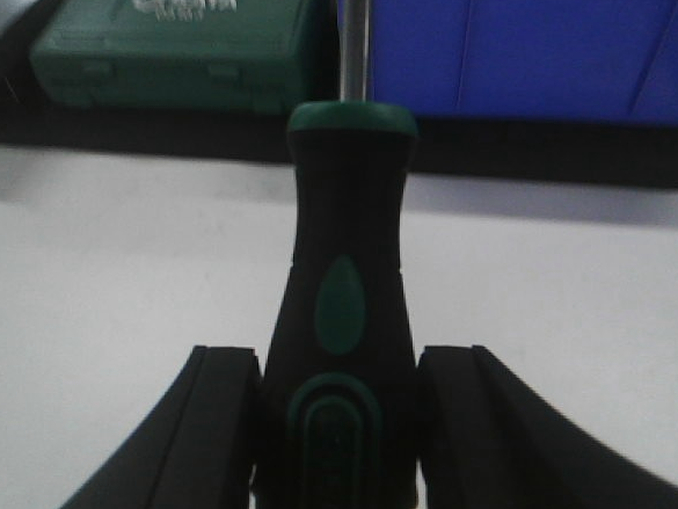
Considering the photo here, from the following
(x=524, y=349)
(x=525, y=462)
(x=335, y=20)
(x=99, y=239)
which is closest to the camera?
(x=525, y=462)

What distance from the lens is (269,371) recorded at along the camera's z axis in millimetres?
101

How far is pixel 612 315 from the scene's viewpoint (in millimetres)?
551

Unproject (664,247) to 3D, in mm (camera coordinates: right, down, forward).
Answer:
(337, -7, 599)

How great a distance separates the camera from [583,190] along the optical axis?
2.147 feet

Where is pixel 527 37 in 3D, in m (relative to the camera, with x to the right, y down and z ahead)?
(0.194, -0.224, 0.588)

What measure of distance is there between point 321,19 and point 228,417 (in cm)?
75.6

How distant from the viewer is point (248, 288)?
595 mm

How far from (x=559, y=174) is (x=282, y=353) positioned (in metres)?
0.630

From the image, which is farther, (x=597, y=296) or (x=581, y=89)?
(x=581, y=89)

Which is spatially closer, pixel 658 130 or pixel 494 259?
pixel 494 259

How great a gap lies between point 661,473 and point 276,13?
63.3 centimetres

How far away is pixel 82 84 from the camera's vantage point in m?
0.707

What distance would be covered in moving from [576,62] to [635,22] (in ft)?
0.210

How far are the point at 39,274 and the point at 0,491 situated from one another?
0.751ft

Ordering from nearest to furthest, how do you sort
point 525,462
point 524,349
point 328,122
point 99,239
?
point 525,462, point 328,122, point 524,349, point 99,239

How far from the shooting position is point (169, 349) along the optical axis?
553 mm

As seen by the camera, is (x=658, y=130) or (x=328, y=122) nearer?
(x=328, y=122)

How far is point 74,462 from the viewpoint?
487 mm

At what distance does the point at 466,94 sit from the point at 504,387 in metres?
0.609

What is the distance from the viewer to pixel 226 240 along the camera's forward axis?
2.092 feet

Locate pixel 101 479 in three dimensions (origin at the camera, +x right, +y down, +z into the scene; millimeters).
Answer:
(-30, 28, 73)

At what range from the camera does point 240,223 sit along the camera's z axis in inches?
25.76
